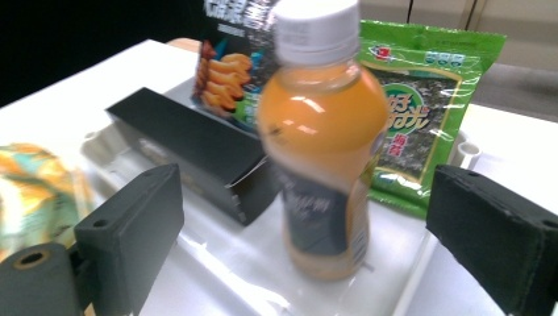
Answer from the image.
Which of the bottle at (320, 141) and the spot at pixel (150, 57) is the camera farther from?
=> the spot at pixel (150, 57)
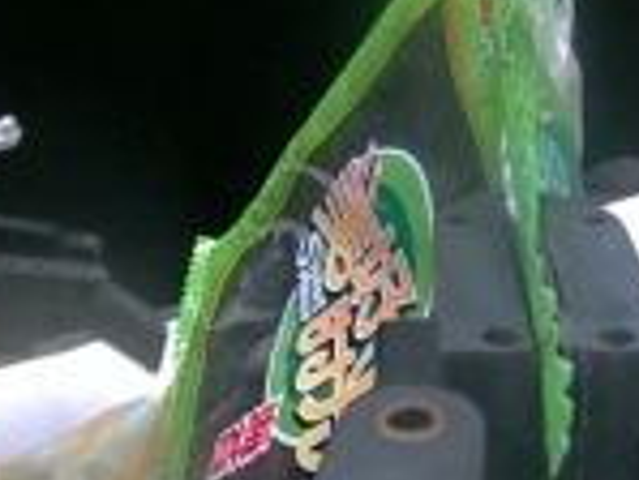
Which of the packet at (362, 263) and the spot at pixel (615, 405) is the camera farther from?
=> the packet at (362, 263)
